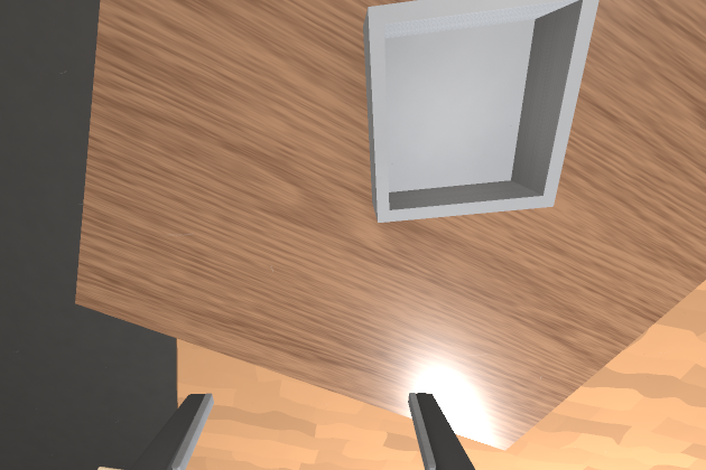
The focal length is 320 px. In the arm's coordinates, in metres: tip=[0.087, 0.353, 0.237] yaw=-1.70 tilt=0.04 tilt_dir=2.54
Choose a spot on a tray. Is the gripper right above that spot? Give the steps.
Tray: pixel (474, 97)
Going straight down, the gripper lands at: (328, 238)
Offset right in the image ≈ 0.098 m
Offset up in the image ≈ 0.100 m
Image right, in the arm's axes = (cos(yaw), sin(yaw)) = (cos(-1.70), sin(-1.70)) = (-0.129, -0.992)
Image up, in the arm's axes = (-sin(yaw), cos(yaw)) = (0.992, -0.129)
Move = offset right * image right + offset up * image up = 0.098 * (-0.129, -0.992) + 0.100 * (0.992, -0.129) = (0.087, -0.110) m
New position = tip + move = (0.087, 0.353) + (0.087, -0.110) = (0.174, 0.243) m
Distance to move = sqrt(0.087^2 + (-0.110)^2) = 0.140 m
Lined up (within 0.02 m)? 0.140 >= 0.02, so no
